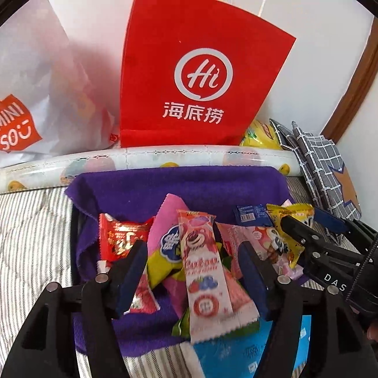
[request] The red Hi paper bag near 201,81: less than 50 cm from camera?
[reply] yes
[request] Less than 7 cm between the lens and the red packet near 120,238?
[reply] no
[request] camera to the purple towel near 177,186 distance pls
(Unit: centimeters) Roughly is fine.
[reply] Maybe 26 cm.
